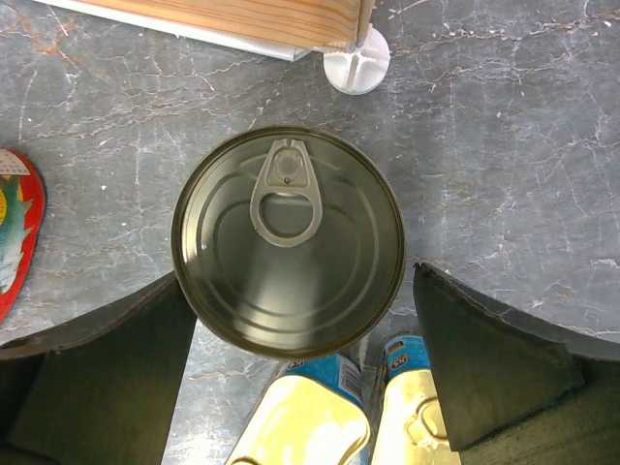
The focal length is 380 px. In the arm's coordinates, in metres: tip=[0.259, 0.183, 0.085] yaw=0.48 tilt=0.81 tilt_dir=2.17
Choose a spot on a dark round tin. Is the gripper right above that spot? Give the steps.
Dark round tin: at (287, 239)
Where the gripper would land: (305, 276)
Gap right in the picture: about -0.001 m
Gap up in the picture: about 0.017 m
Picture right, in the arm's axes = (cos(yaw), sin(yaw)) = (cos(0.48), sin(0.48)) = (0.887, 0.462)
Picture up, in the arm's axes = (-sin(yaw), cos(yaw)) = (-0.462, 0.887)
Move = gap right * picture right + gap up * picture up = -0.001 * (0.887, 0.462) + 0.017 * (-0.462, 0.887) = (-0.009, 0.015) m
Goal = tip + move = (0.259, 0.183) + (-0.009, 0.015) = (0.250, 0.198) m
Distance to move = sqrt((-0.009)^2 + 0.015^2) = 0.017 m
Lined up (within 0.02 m)? 0.017 < 0.02, so yes
